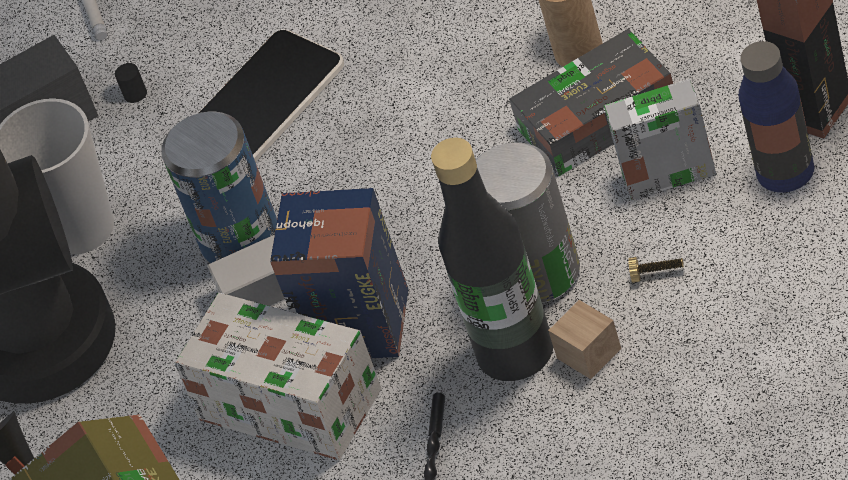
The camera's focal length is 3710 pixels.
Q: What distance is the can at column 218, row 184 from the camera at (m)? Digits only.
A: 2.86
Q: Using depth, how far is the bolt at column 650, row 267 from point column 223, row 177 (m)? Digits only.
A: 0.33
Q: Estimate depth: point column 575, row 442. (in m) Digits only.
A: 2.76
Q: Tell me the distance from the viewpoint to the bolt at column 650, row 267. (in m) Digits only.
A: 2.83
